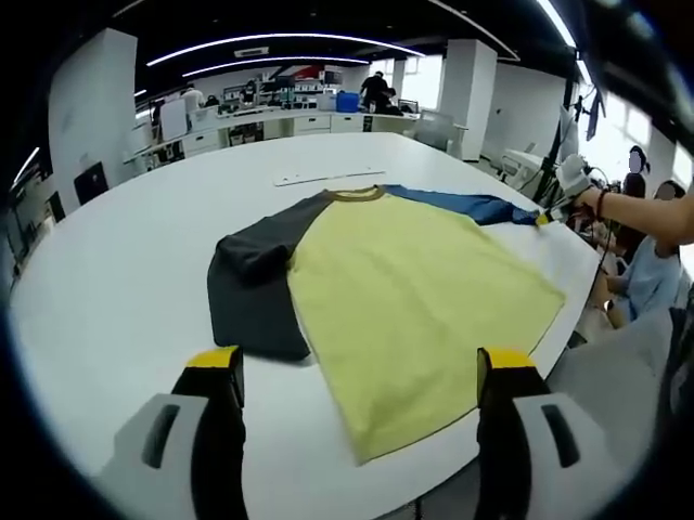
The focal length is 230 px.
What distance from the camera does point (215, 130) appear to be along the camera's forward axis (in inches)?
63.04

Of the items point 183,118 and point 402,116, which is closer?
point 183,118

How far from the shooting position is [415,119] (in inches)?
106.11

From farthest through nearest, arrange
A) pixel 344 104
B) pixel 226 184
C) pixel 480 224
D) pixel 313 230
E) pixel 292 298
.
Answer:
1. pixel 344 104
2. pixel 226 184
3. pixel 480 224
4. pixel 313 230
5. pixel 292 298

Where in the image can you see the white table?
(119, 282)

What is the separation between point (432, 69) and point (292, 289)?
628.1 centimetres

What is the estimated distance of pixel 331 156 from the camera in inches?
26.80

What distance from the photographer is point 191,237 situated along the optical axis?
0.326 meters

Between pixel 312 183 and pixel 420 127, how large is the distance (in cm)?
277.2

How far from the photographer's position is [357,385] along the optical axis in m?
0.179

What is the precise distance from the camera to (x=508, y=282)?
0.287 m

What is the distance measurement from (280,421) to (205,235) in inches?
12.67

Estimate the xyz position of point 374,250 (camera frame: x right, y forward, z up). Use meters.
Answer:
(0.024, 0.320, 0.005)

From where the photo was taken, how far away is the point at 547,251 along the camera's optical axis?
36.8 cm

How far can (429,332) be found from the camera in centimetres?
22.5

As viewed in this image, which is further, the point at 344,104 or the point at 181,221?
the point at 344,104

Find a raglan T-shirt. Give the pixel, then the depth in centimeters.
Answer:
(418, 298), 26.0 centimeters

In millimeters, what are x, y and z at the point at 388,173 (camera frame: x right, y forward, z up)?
(84, 587, 217)

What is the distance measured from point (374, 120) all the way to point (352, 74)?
3.825 metres
